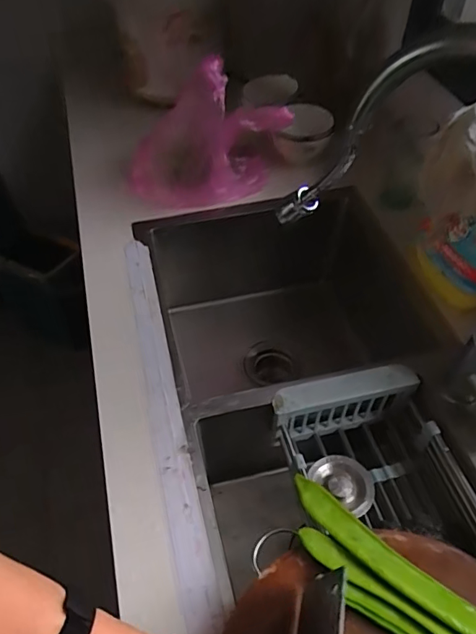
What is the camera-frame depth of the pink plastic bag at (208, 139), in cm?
80.6
